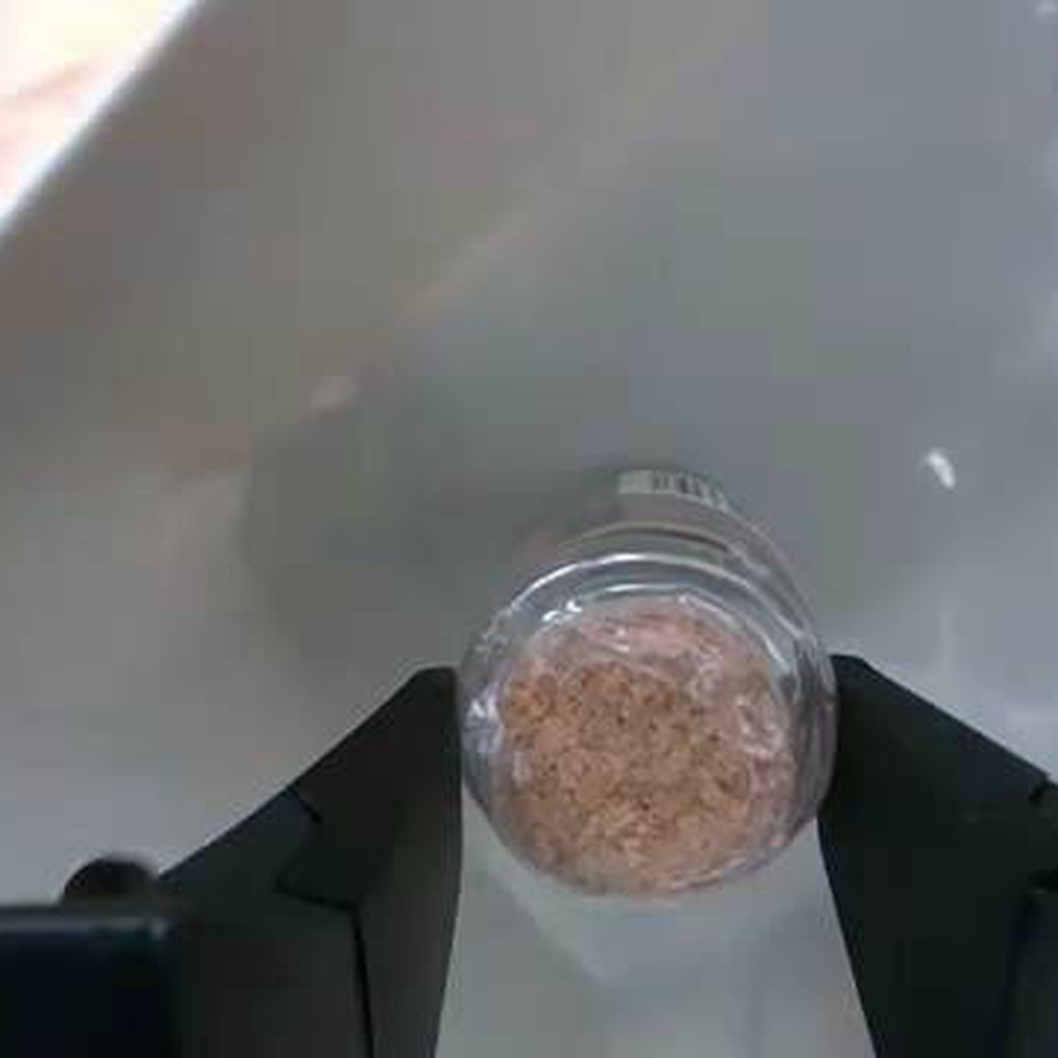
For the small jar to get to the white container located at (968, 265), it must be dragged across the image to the right.
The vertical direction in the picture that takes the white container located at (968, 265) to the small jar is down.
